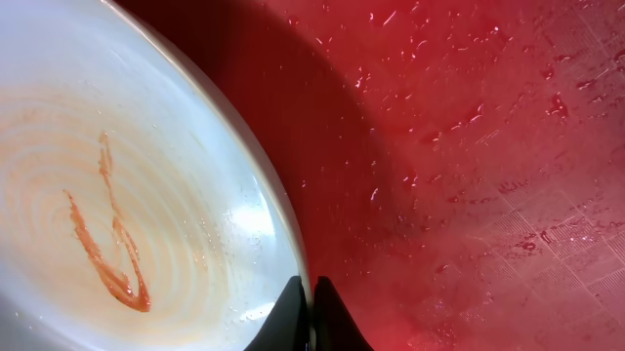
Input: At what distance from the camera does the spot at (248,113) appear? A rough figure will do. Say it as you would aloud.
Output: ten centimetres
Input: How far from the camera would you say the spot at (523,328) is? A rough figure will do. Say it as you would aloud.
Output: eleven centimetres
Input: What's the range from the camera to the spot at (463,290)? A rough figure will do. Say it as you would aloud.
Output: eleven centimetres
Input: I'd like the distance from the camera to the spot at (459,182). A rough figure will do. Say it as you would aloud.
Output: nine centimetres
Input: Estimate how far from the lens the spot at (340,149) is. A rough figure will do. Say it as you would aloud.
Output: ten centimetres
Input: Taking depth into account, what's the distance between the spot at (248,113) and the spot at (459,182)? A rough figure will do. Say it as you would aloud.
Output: seven centimetres
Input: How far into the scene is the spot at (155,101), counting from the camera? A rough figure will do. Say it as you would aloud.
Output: ten centimetres
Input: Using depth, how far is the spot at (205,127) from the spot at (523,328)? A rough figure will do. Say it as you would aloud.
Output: thirteen centimetres
